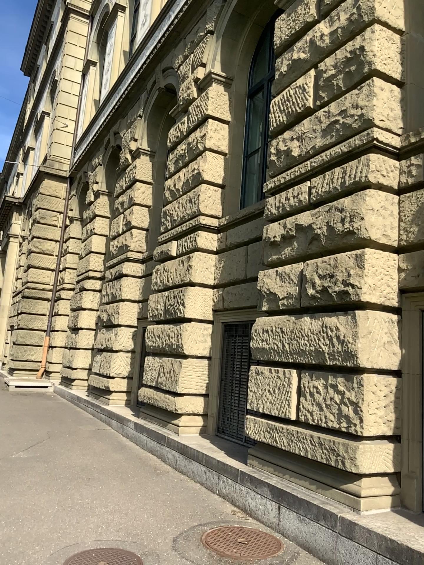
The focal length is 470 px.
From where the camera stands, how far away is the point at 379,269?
384cm

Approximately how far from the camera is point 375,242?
153 inches

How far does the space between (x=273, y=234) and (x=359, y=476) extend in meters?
2.43

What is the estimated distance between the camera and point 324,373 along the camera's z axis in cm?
398

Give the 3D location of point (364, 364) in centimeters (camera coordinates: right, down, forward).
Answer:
(120, 69, 370)

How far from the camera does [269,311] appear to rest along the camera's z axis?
4.79m

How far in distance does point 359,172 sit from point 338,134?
1.76 ft

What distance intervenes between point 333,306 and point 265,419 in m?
1.34

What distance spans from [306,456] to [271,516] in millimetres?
660

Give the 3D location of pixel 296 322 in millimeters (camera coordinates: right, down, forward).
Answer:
(782, 423, 4344)

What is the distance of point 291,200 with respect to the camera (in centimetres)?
480

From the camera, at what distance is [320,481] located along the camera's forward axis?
3838 mm

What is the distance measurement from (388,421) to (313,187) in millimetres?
2206

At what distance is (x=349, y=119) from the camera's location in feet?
14.1

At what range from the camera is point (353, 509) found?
346cm

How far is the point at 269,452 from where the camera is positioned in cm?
447

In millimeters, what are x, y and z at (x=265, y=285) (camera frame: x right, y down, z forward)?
(555, 86, 4852)
